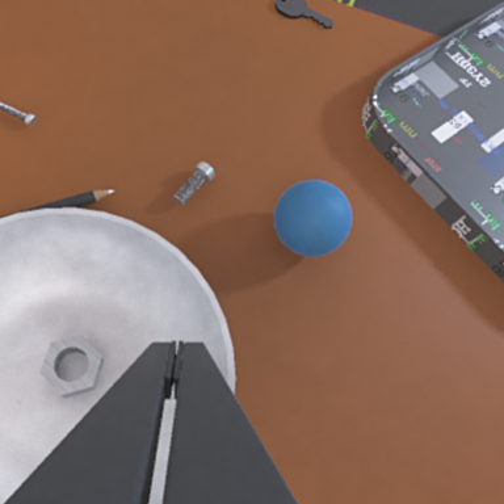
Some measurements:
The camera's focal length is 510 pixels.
whats the distance to the ball at column 313, row 218 from the gripper fingers
A: 6 inches
B: 3 inches
A
whats the distance to the bolt at column 194, row 183 from the gripper fingers
A: 7 inches
B: 11 inches
C: 4 inches
A
whats the distance to the bolt at column 19, row 114 from the gripper fingers
A: 5 inches
B: 9 inches
B
whats the distance to the nut at column 58, row 356 from the gripper fingers
A: 3 inches
B: 5 inches
C: 1 inch
D: 2 inches
B
whats the distance to the key at column 299, row 9 from the gripper fingers
A: 27 inches
B: 60 inches
C: 12 inches
C
whats the distance to point column 351, row 78 from the gripper fingers
A: 6 inches
B: 4 inches
C: 11 inches
C
relative position of point column 385, row 202 wrt fingertips in gripper coords
A: left 5 inches, up 0 inches, forward 7 inches
B: right 5 inches, up 0 inches, forward 7 inches
B
